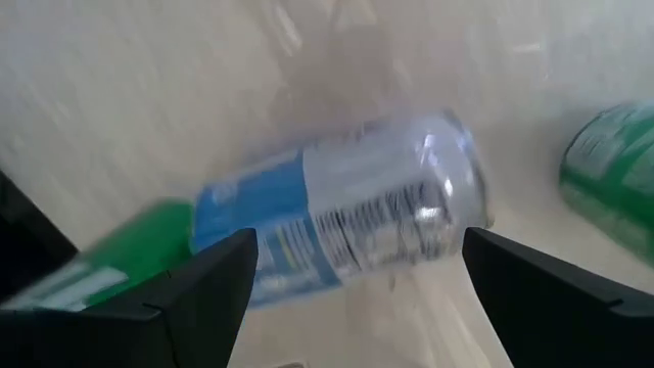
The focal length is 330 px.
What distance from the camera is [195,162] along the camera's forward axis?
0.187 meters

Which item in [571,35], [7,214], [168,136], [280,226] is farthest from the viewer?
[7,214]

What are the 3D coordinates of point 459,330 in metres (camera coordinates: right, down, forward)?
(0.084, 0.097, 0.218)

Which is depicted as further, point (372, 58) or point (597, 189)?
point (372, 58)

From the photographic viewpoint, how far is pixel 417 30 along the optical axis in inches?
6.11

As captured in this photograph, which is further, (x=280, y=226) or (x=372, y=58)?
(x=372, y=58)

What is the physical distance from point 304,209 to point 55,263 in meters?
0.202

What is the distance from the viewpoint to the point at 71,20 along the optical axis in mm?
165

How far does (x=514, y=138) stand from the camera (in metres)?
0.170

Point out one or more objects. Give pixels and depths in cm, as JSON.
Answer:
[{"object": "green can", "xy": [613, 184], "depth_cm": 12.7}, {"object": "pale tabletop", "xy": [133, 112], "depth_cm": 18.0}]

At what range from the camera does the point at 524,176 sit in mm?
177

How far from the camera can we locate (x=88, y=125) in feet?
0.604

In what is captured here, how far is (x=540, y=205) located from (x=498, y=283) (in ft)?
0.394

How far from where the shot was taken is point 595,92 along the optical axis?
0.160 meters

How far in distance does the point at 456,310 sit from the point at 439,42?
0.161m

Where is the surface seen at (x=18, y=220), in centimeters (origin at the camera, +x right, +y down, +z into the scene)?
(-19.9, 2.2, 20.7)

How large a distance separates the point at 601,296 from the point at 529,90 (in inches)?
5.12

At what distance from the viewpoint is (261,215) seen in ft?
0.426
